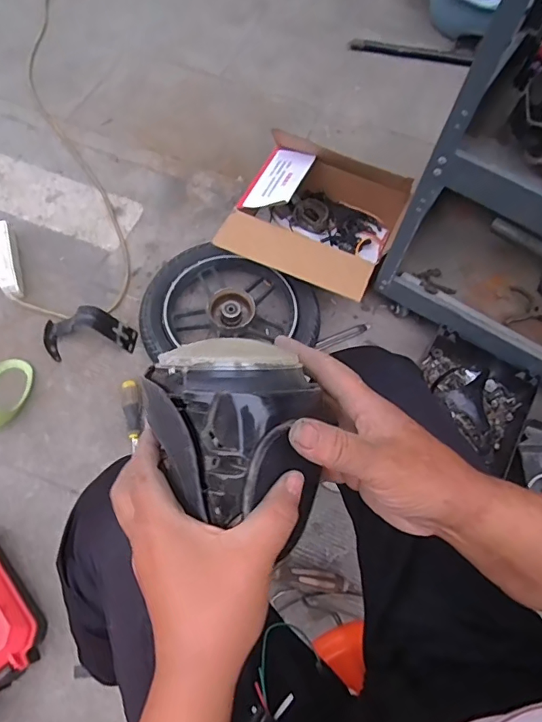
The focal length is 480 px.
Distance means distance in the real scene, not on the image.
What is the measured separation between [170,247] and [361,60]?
85.4 cm

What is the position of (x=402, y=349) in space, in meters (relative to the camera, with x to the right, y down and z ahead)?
(0.283, -0.026, 1.042)

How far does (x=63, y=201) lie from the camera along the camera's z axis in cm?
117.6

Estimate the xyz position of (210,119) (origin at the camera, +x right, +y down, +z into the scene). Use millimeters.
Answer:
(-168, -666, 1333)

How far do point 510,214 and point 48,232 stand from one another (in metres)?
0.97

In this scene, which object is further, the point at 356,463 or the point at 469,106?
the point at 469,106

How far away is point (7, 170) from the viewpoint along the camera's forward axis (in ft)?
3.96

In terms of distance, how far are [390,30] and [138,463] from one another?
65.48 inches

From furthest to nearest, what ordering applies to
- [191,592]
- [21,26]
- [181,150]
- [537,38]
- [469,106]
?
[21,26] → [181,150] → [537,38] → [469,106] → [191,592]

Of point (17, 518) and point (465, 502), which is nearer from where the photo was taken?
point (465, 502)

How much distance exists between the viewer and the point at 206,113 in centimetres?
133.9

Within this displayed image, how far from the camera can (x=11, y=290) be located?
3.325ft

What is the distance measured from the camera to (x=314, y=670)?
16.88 inches

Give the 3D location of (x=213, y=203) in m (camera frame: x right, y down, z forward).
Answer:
(-0.142, -0.390, 1.195)

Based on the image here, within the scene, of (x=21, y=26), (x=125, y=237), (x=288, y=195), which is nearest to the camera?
(x=288, y=195)

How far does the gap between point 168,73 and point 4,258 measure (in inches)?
30.60

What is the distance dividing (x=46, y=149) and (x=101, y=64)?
15.30 inches

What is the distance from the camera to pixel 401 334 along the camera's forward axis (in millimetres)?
1047

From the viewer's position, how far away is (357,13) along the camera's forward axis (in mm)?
1504

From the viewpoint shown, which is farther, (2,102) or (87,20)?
(87,20)

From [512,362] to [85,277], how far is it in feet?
2.99

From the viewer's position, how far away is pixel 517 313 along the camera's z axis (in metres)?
0.98

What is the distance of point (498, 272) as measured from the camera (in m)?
1.06
